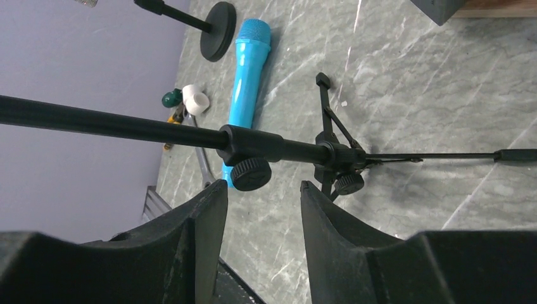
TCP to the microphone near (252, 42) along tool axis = 26.1 centimetres
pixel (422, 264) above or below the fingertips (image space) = below
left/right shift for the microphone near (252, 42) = left by 2.3 centimetres
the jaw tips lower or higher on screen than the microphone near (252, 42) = lower
